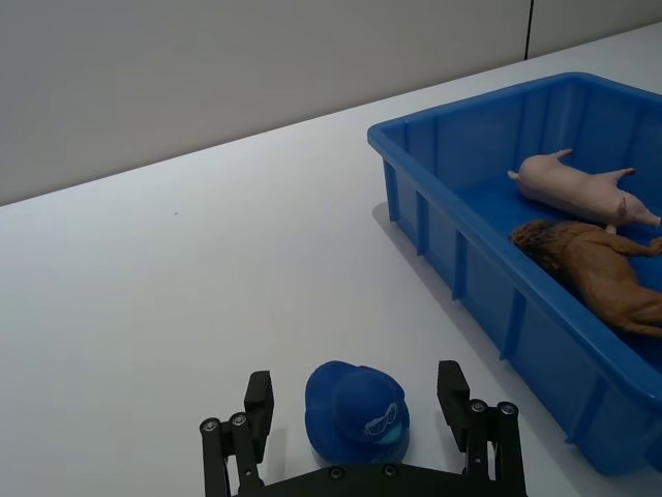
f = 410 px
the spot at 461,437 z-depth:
0.146m.
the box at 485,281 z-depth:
0.199m.
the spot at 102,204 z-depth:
0.366m.
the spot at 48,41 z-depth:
0.369m.
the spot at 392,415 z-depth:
0.154m.
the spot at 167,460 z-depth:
0.199m.
